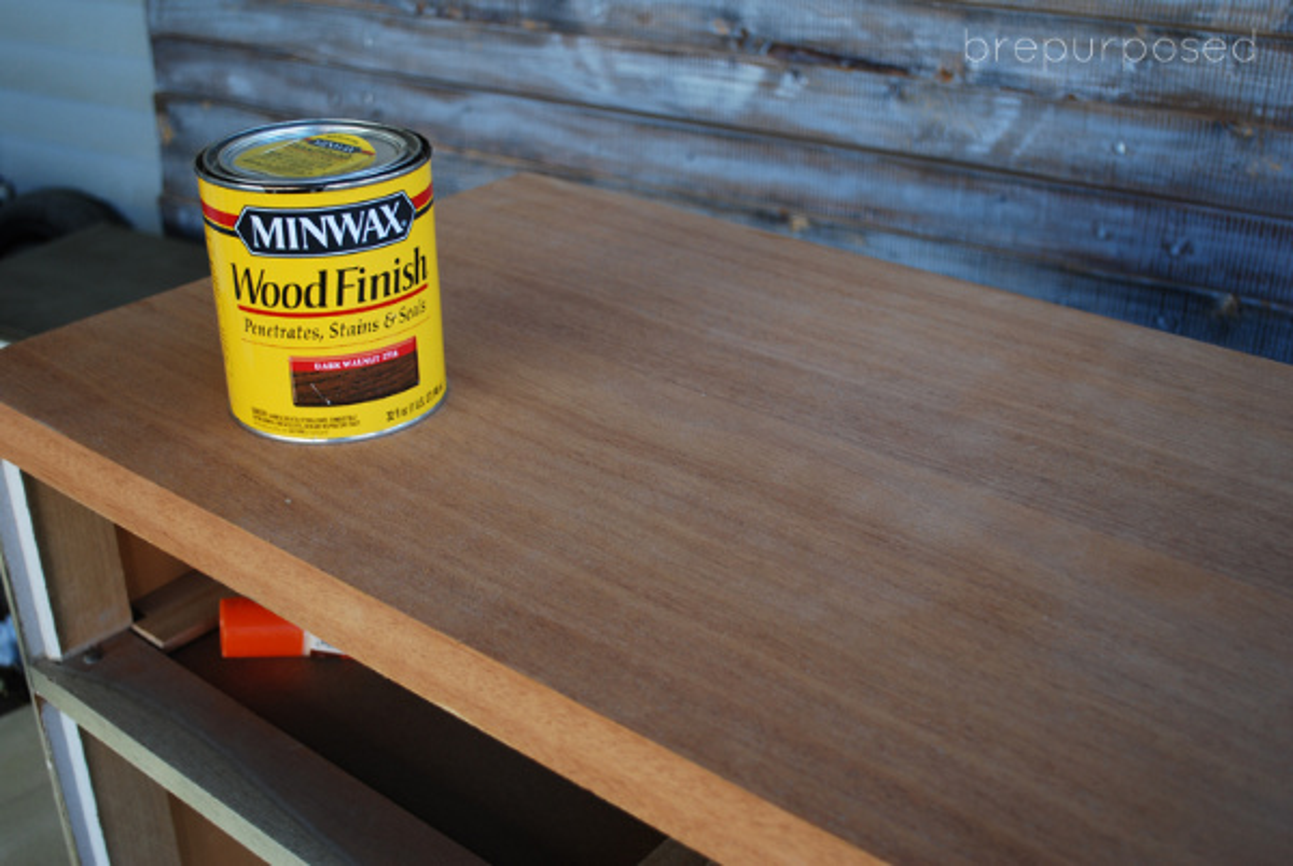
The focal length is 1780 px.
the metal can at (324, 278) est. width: 0.10 m
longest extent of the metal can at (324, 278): 0.14 m
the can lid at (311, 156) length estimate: 0.10 m
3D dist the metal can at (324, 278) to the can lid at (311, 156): 0.06 m
